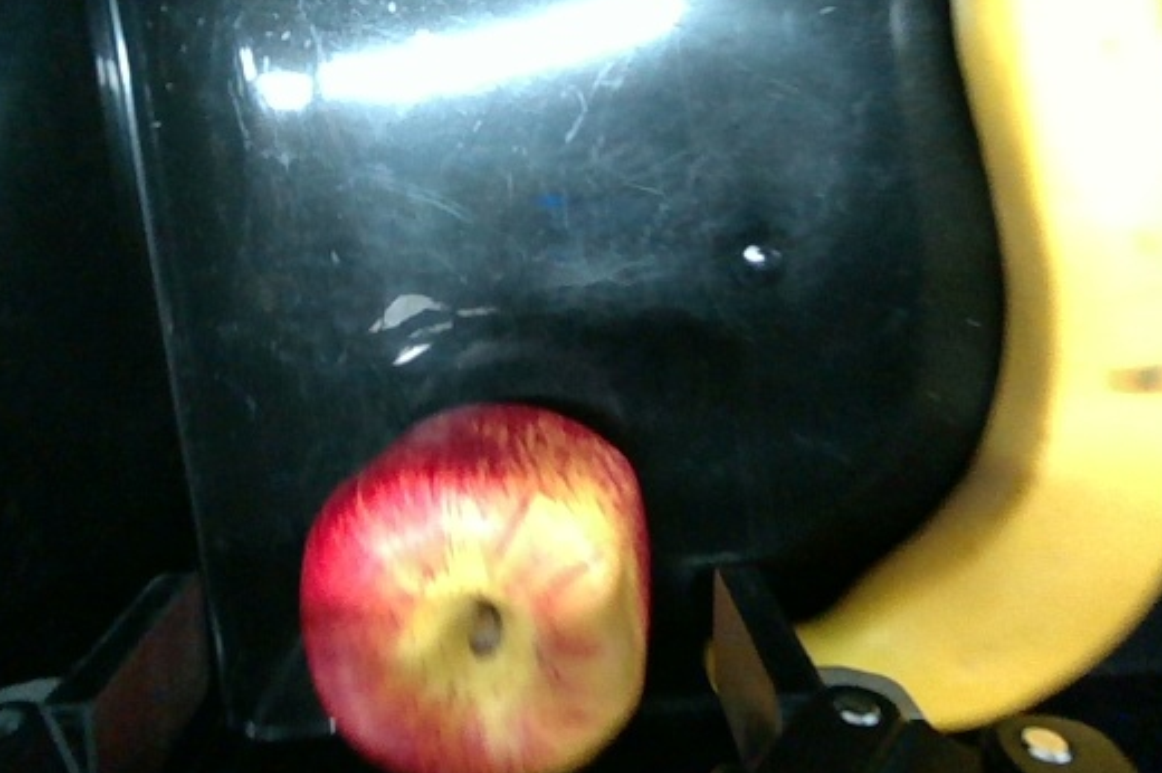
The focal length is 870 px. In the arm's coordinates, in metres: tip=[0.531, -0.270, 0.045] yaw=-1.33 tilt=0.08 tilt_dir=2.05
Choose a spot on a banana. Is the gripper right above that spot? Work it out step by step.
Banana: pixel (1051, 550)
Going straight down, the gripper lands at: (464, 591)
Offset right in the image: about 0.118 m
Offset up in the image: about 0.000 m
Image right, in the arm's axes = (cos(yaw), sin(yaw)) = (cos(-1.33), sin(-1.33)) = (0.238, -0.971)
Image up, in the arm's axes = (-sin(yaw), cos(yaw)) = (0.971, 0.238)
Move = offset right * image right + offset up * image up = 0.118 * (0.238, -0.971) + 0.000 * (0.971, 0.238) = (0.028, -0.115) m
Goal = tip + move = (0.531, -0.270) + (0.028, -0.115) = (0.559, -0.385) m
Length of the move = sqrt(0.028^2 + (-0.115)^2) = 0.118 m
Lined up (within 0.02 m)? 0.118 >= 0.02, so no
